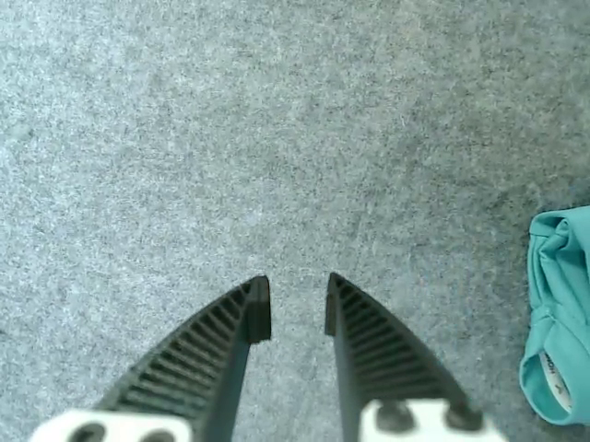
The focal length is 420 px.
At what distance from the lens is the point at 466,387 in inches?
10.52

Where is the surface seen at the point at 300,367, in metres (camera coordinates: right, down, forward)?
(0.005, 0.097, 0.279)

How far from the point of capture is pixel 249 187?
0.28m

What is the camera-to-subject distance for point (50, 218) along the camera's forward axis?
0.977 ft

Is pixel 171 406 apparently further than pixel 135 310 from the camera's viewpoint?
No

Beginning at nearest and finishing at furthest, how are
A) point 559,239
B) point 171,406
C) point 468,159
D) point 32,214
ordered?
point 171,406, point 559,239, point 468,159, point 32,214

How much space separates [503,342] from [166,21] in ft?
1.01

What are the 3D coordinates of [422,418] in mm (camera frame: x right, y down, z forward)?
(24, 36, 76)

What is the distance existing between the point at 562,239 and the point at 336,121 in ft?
0.50

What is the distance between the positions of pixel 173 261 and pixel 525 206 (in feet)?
0.77

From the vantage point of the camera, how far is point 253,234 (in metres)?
0.28

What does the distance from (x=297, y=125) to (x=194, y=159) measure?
2.92 inches

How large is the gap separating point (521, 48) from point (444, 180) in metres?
0.10

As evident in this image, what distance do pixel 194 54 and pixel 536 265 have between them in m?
0.26

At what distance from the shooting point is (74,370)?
0.30 metres

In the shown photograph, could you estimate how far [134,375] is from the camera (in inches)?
3.48

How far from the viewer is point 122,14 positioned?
0.954ft

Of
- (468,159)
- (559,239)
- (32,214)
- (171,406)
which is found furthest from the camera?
(32,214)

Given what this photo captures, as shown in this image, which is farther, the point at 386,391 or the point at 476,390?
the point at 476,390

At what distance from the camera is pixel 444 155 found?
26.8cm

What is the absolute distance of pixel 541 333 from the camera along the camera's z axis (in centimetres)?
24.8

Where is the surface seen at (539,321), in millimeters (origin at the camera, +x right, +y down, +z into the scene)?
(148, 60, 251)
